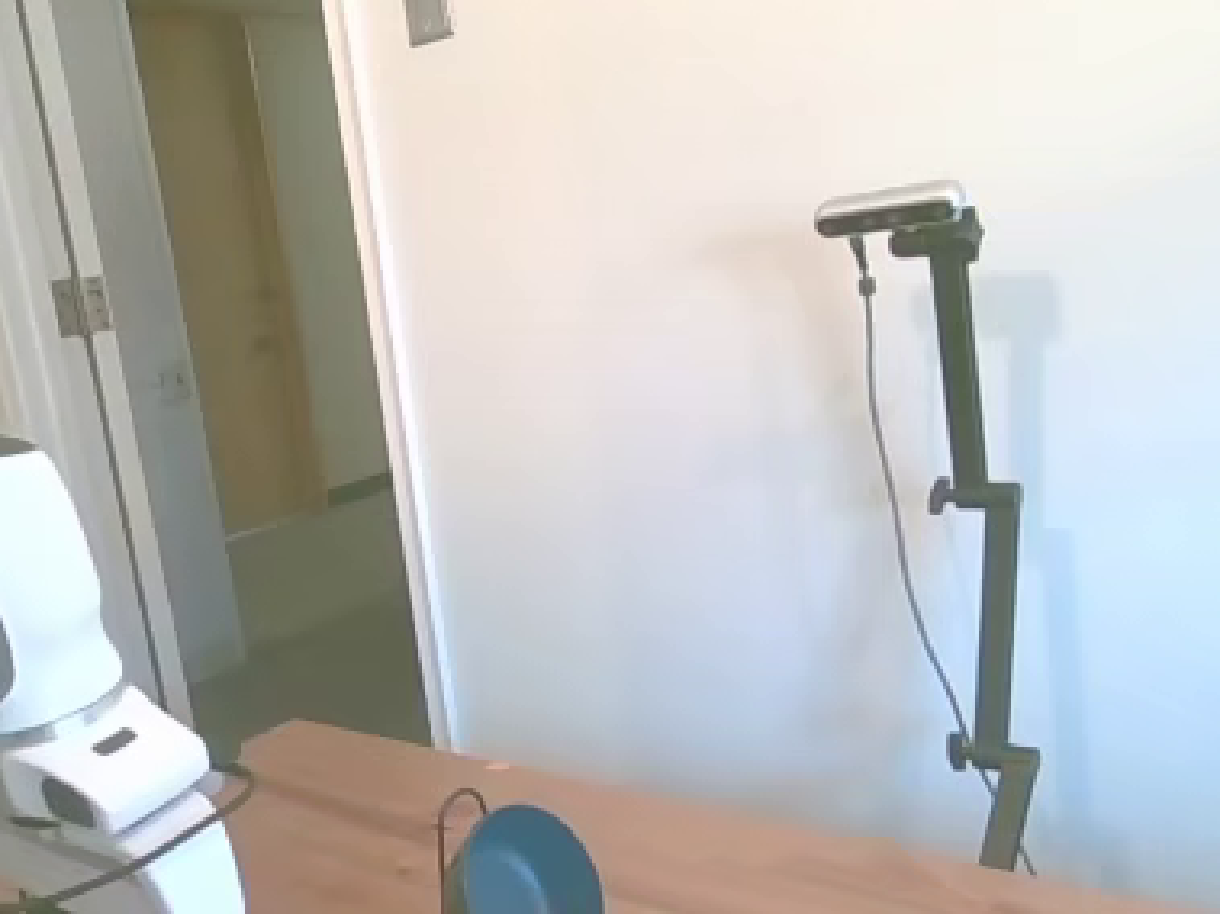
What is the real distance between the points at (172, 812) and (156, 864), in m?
0.026
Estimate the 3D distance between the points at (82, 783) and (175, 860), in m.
0.056
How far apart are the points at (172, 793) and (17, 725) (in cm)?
7.8
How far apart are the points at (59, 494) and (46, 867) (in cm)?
20.5
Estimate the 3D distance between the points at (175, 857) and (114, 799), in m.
0.042
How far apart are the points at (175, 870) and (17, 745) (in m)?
0.095
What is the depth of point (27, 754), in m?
0.596
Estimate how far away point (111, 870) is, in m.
0.623
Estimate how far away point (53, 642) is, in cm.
59.1
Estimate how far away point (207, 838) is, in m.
0.607
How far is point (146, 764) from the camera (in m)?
0.595
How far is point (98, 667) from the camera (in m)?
0.614
